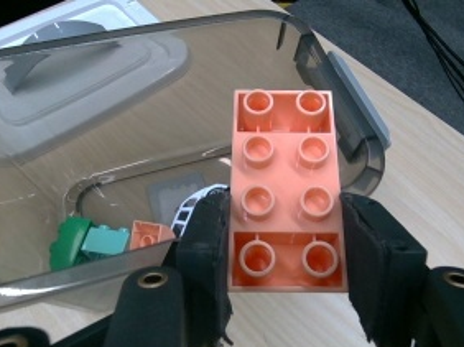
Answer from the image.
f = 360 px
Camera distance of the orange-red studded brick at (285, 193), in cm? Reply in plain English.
From where the picture was taken, the orange-red studded brick at (285, 193) is about 12 centimetres away.
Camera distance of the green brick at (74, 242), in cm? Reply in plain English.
From where the picture was taken, the green brick at (74, 242) is about 26 centimetres away.
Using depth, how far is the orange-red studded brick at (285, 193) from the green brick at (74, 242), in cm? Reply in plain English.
The distance separating the orange-red studded brick at (285, 193) and the green brick at (74, 242) is roughly 21 centimetres.
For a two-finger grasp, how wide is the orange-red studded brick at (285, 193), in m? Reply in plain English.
To fit around the orange-red studded brick at (285, 193), the fingers should spread 0.03 metres.
